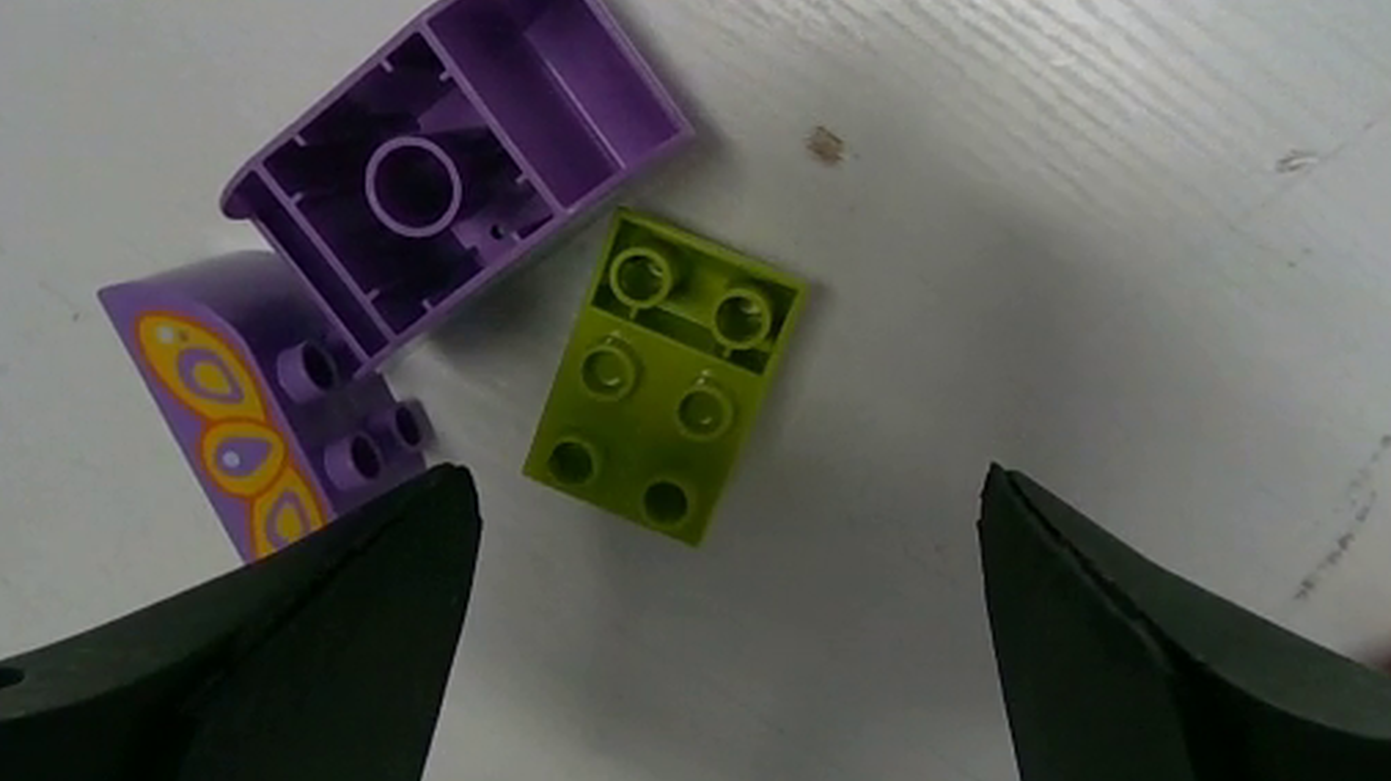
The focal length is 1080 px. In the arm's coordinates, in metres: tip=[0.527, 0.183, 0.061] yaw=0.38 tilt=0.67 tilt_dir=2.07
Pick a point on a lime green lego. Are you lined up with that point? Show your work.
Lime green lego: pixel (683, 325)
Where the gripper would land, going straight down: (747, 446)
Gap right in the image ≈ -0.011 m
Gap up in the image ≈ 0.018 m
Image right, in the arm's axes = (cos(yaw), sin(yaw)) = (cos(0.38), sin(0.38)) = (0.929, 0.371)
Image up, in the arm's axes = (-sin(yaw), cos(yaw)) = (-0.371, 0.929)
Move = gap right * image right + gap up * image up = -0.011 * (0.929, 0.371) + 0.018 * (-0.371, 0.929) = (-0.017, 0.013) m
New position = tip + move = (0.527, 0.183) + (-0.017, 0.013) = (0.510, 0.196) m
Distance to move = sqrt((-0.017)^2 + 0.013^2) = 0.021 m
Lined up (within 0.02 m)? 0.021 >= 0.02, so no
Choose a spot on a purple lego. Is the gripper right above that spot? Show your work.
Purple lego: pixel (507, 108)
Where the gripper would land, going straight down: (747, 446)
Gap right in the image ≈ -0.028 m
Gap up in the image ≈ 0.051 m
Image right, in the arm's axes = (cos(yaw), sin(yaw)) = (cos(0.38), sin(0.38)) = (0.929, 0.371)
Image up, in the arm's axes = (-sin(yaw), cos(yaw)) = (-0.371, 0.929)
Move = gap right * image right + gap up * image up = -0.028 * (0.929, 0.371) + 0.051 * (-0.371, 0.929) = (-0.045, 0.037) m
New position = tip + move = (0.527, 0.183) + (-0.045, 0.037) = (0.482, 0.220) m
Distance to move = sqrt((-0.045)^2 + 0.037^2) = 0.058 m
Lined up (within 0.02 m)? 0.058 >= 0.02, so no
